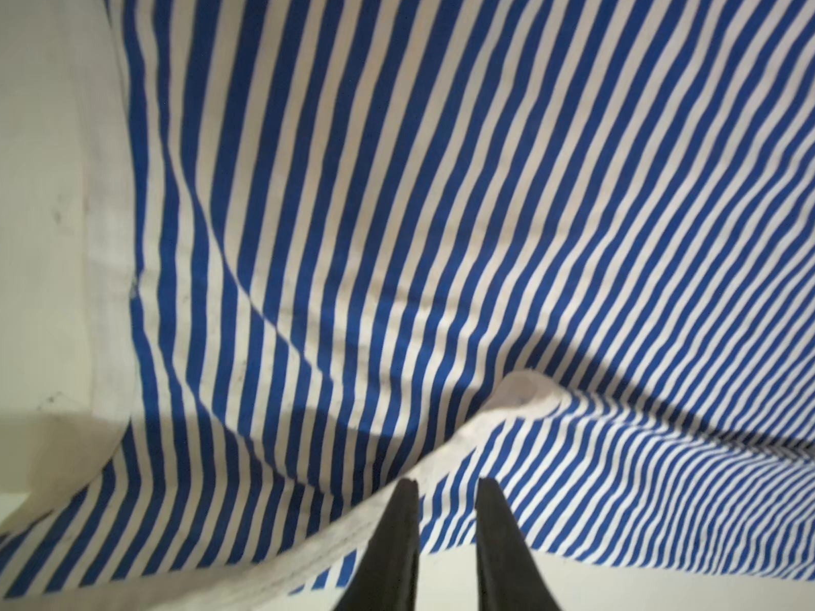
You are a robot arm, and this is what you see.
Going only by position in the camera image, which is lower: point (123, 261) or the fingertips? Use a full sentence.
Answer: The fingertips are lower in the camera image.
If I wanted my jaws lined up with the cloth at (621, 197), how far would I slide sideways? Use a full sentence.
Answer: With respect to the gripper tips, the lateral displacement of the cloth is 64 mm right.
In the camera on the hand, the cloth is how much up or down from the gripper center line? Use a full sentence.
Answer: To line the gripper up with the cloth in its own frame, it must move 64 mm up.
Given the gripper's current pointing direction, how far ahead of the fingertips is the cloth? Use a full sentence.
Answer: The forward offset of the cloth from the gripper's fingertips along the gripper's pointing direction is 66 mm.
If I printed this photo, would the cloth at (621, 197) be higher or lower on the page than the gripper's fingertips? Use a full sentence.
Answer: The cloth at (621, 197) is higher in the photo.
